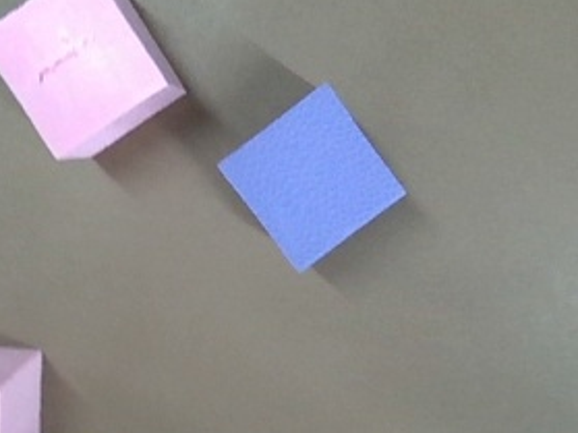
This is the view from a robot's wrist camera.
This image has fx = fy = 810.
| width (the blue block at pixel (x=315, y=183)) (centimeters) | 6 |
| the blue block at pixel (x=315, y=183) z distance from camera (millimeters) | 354 |
